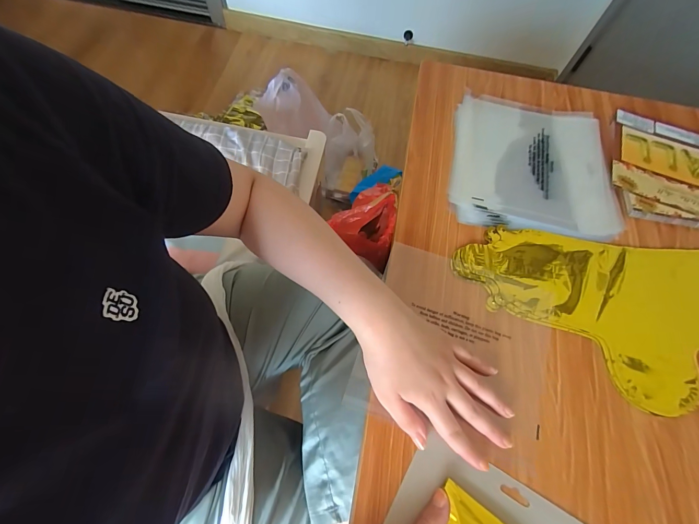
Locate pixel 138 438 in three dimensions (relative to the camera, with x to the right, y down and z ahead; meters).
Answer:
(-0.148, 0.125, 0.230)

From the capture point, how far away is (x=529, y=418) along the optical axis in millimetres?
335

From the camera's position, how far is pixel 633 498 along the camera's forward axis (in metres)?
0.31

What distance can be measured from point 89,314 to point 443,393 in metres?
0.29

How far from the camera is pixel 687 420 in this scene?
343 millimetres

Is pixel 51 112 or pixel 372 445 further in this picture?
pixel 372 445

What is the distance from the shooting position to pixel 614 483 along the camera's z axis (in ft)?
1.03

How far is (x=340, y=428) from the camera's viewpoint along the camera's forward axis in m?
0.46

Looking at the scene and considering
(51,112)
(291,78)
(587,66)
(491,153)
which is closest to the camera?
(51,112)

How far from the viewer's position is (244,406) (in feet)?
1.62

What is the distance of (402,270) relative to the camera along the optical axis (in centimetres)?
38.7

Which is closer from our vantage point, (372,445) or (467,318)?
(372,445)

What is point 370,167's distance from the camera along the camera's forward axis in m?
1.32

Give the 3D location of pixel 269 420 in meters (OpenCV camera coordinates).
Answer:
(-0.141, 0.281, 0.579)

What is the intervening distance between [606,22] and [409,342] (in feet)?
5.24

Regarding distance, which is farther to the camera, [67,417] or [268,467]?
[268,467]

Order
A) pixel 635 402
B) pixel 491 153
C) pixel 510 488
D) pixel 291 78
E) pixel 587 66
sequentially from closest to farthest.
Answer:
1. pixel 510 488
2. pixel 635 402
3. pixel 491 153
4. pixel 291 78
5. pixel 587 66

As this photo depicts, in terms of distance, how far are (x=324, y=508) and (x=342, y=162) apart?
1.07 m

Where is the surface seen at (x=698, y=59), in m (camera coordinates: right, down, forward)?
(1.191, -0.690, 1.115)

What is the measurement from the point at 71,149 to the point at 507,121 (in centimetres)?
50.9

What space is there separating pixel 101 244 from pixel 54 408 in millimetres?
95

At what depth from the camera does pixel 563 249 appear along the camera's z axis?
1.326ft

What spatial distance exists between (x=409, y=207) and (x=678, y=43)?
1.43m
